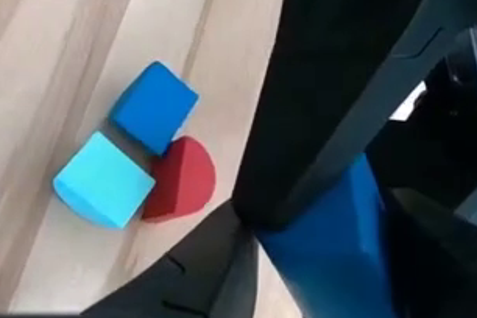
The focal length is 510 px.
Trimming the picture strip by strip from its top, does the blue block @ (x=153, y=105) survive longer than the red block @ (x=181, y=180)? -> no
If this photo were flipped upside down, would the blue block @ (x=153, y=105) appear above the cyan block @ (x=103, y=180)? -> no
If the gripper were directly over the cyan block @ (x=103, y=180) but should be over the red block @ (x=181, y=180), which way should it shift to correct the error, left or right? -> right
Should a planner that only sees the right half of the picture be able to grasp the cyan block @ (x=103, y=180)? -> no
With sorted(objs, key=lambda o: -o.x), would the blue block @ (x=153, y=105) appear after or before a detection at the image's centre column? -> after
